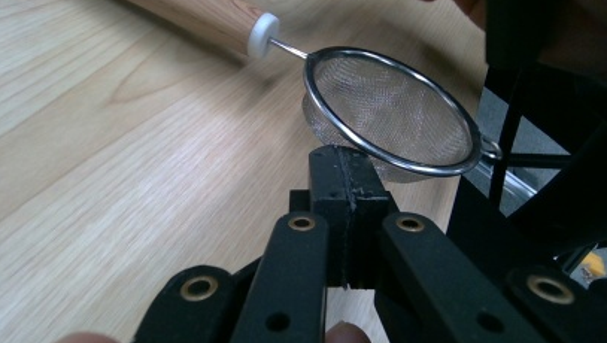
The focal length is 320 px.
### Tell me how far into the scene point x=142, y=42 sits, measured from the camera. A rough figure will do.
I'd say 5 in.

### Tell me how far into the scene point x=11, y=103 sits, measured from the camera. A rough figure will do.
I'd say 4 in.

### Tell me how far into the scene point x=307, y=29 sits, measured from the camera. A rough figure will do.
I'd say 7 in.

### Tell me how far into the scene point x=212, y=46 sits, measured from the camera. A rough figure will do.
I'd say 5 in.

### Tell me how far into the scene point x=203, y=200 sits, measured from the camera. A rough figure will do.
I'd say 4 in.

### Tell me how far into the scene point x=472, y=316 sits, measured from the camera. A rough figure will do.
I'd say 2 in.

